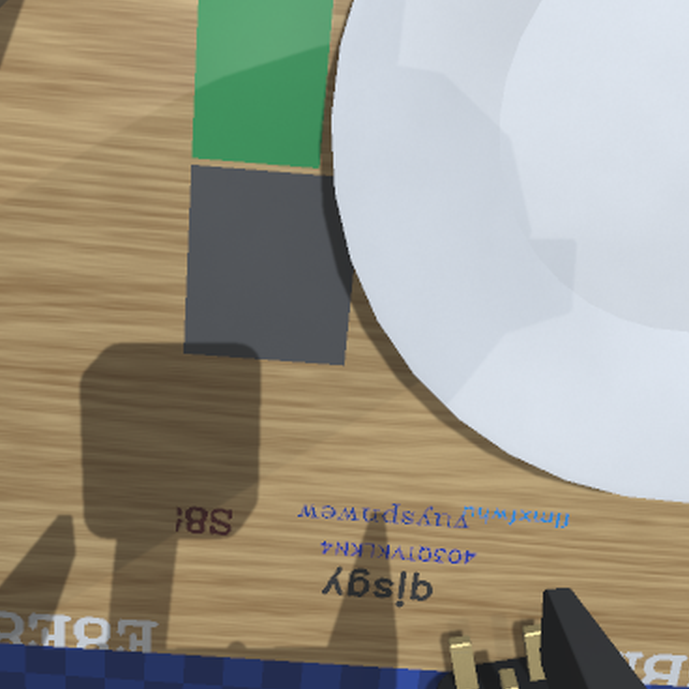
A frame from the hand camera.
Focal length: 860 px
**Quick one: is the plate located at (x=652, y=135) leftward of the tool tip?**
No.

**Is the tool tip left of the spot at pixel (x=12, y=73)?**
No.

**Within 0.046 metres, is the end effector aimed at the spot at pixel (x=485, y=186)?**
No.

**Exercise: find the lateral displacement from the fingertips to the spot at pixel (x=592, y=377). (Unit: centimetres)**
8 centimetres to the right, more or less.

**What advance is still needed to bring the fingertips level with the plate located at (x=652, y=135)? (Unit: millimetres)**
Estimated 114 millimetres.

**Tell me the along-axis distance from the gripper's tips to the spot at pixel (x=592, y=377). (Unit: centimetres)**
Around 11 centimetres to go.

